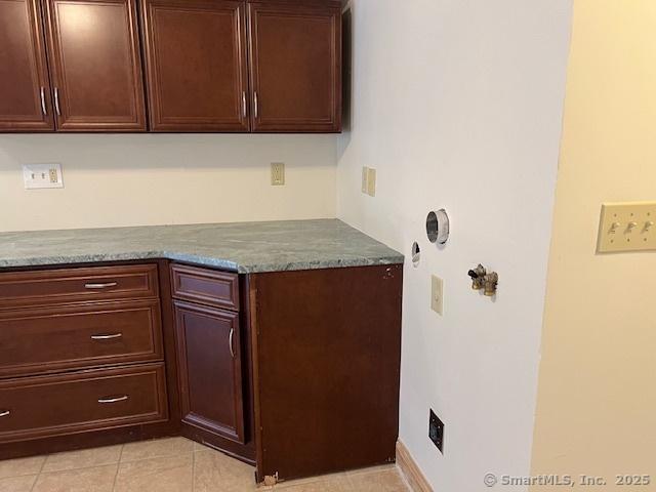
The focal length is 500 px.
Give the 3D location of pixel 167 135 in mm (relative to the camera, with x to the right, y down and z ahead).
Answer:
(-800, -550, 2488)

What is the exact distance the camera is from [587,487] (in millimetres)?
1235

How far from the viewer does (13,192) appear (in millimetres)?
2381

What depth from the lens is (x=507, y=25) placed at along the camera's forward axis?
1161mm

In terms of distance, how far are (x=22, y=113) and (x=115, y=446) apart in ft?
4.83

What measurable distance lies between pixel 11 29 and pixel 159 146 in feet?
2.46

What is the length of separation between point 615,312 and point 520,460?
427mm

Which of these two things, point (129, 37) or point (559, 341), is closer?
point (559, 341)

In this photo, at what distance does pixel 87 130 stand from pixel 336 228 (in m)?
1.20

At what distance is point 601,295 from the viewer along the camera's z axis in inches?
43.8

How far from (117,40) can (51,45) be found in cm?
26

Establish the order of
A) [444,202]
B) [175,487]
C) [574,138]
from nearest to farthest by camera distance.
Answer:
1. [574,138]
2. [444,202]
3. [175,487]

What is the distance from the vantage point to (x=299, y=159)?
2660mm

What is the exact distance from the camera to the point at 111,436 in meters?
2.18

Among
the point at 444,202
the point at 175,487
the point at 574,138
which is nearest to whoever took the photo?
the point at 574,138

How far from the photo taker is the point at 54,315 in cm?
198

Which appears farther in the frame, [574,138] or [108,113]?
[108,113]

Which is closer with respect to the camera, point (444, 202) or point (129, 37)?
point (444, 202)

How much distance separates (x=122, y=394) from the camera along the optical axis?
83.1 inches

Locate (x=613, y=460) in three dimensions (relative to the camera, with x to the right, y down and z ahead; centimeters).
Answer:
(71, 53, 124)

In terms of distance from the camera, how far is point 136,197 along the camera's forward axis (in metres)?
2.52

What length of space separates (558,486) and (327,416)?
0.93 meters

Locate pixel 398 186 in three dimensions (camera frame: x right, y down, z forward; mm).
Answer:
(268, -228, 1900)
